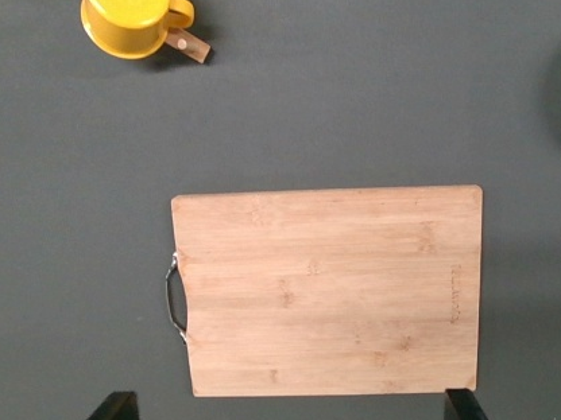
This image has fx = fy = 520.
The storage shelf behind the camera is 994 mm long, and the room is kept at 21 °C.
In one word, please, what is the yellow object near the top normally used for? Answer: Drinking
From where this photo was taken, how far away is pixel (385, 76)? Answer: Roughly 53.4 centimeters.
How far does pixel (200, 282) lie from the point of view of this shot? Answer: 59.0 centimeters, roughly.
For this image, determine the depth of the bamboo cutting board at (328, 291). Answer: I'd say 57.4 centimeters.
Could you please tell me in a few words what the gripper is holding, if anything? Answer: Nothing appears to be held.
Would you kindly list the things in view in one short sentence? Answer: There is a wooden cutting board with a metal handle, a yellow mug, a small wooden piece and two dark gripper tips on a grey surface.
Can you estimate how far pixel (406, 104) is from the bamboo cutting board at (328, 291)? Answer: About 21.8 centimeters, straight-line.
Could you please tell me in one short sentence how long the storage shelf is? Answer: The storage shelf is 994 mm long.
